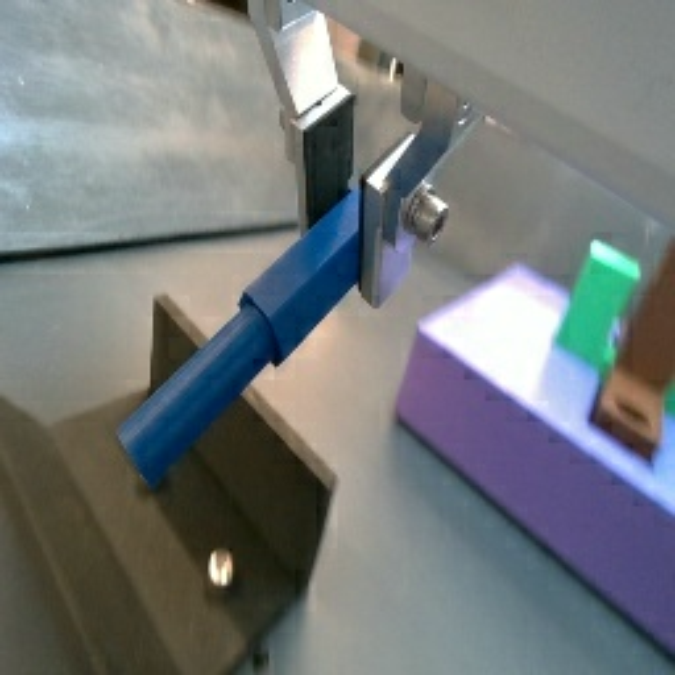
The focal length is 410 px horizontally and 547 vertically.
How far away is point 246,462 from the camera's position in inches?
6.97

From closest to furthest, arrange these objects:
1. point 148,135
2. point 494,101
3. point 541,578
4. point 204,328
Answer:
point 494,101
point 541,578
point 204,328
point 148,135

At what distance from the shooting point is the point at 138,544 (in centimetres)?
16.1

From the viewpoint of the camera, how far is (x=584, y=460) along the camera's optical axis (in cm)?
20.8

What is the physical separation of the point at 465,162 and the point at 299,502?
0.464 metres

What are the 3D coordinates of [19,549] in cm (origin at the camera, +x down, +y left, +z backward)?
(6.1, 11.8, -15.5)

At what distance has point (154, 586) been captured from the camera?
0.151 metres

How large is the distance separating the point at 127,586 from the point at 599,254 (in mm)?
307

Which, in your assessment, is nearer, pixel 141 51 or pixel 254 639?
pixel 254 639

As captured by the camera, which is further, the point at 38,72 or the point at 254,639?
the point at 38,72

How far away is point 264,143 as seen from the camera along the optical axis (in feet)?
1.598

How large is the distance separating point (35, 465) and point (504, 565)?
218 millimetres

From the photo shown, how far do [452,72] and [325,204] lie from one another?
0.081 metres

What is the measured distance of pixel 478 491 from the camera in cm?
25.0

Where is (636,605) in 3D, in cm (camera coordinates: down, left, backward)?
(10.0, -15.3, -20.3)

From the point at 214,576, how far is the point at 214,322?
172 mm

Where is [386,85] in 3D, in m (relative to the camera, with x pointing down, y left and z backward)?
(-0.269, -0.080, -0.583)

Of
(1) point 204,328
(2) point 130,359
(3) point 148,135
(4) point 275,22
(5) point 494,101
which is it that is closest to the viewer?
(5) point 494,101

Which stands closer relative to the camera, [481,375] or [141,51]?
[481,375]

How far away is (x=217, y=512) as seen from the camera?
18.1 centimetres

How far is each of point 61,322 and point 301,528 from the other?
19.3cm

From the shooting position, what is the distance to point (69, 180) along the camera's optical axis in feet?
1.046

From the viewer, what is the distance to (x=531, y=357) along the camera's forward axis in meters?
0.271
